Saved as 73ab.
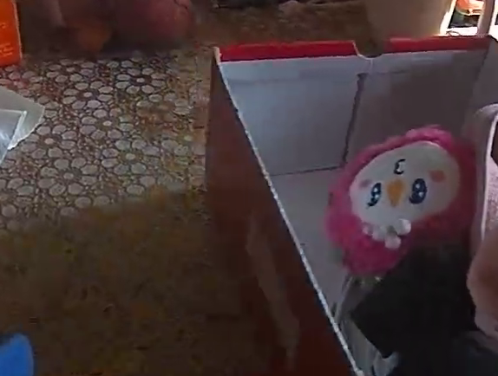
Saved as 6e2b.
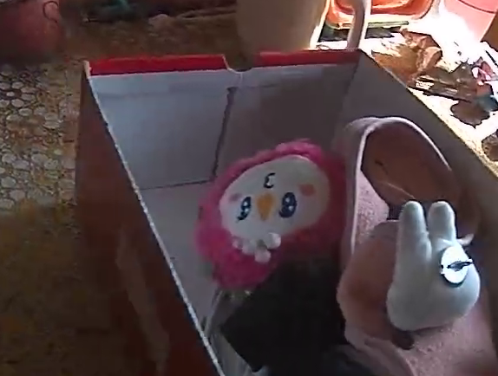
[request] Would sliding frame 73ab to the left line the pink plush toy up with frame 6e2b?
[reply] Yes
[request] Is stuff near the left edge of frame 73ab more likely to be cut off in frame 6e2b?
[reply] Yes
